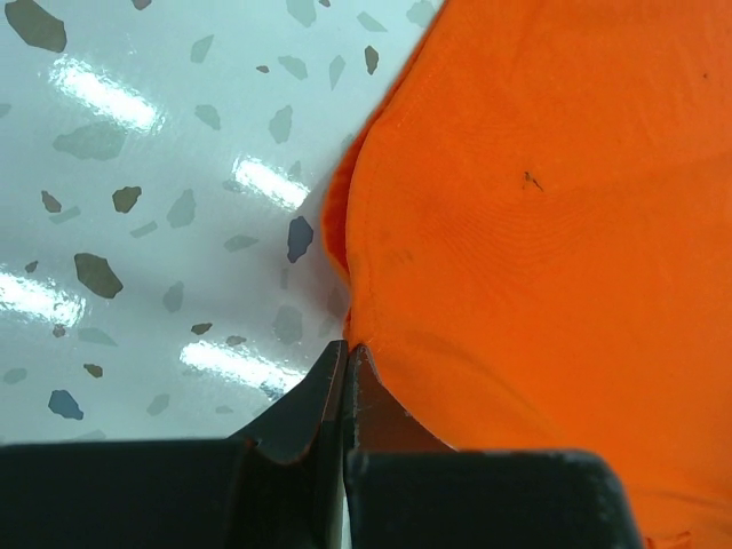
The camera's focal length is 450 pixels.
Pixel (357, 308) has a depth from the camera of 21.9cm.
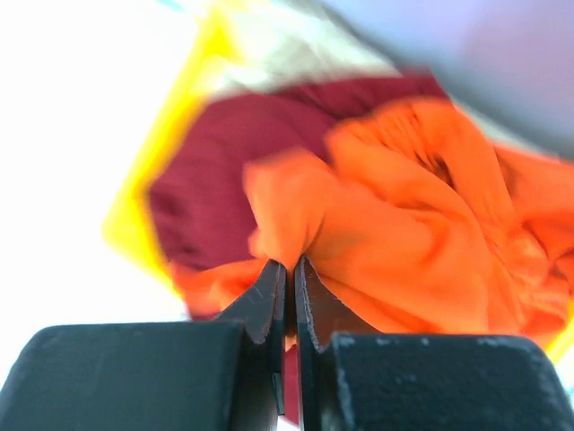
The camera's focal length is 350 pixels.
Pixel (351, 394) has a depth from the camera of 3.1cm.
